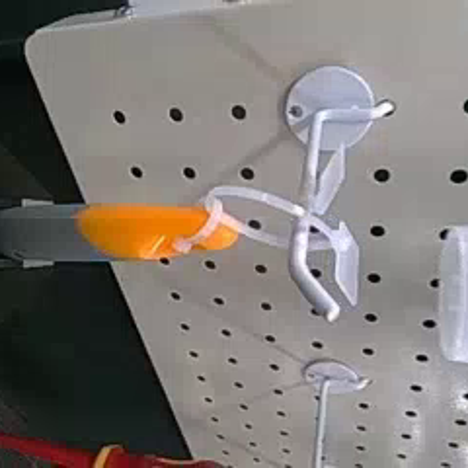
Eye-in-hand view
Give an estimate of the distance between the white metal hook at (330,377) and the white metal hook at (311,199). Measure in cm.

18.4 cm

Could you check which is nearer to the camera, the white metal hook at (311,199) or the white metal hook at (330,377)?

the white metal hook at (311,199)

